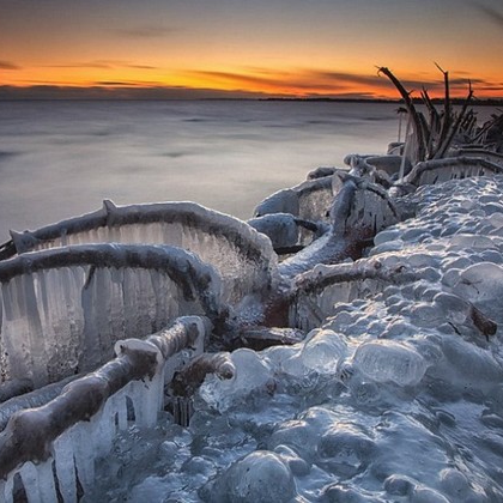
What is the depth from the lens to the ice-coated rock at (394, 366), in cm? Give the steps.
Edge pixels: (353, 355), (427, 368)
Real size parallel to the image plane ~ 36.4 cm
Apparent size = sqrt((427 - 353)**2 + (368 - 355)**2) = 75 px
Focal length ~ 460 px
Depth = focal length * real size / apparent size = 460 * 36.4 / 75 = 223.3 cm
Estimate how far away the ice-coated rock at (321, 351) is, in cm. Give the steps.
Edge pixels: (300, 351), (347, 351)
Real size parallel to the image plane ~ 23.9 cm
Apparent size = 347 - 300 = 47 px
Depth = focal length * real size / apparent size = 460 * 23.9 / 47 = 233.9 cm
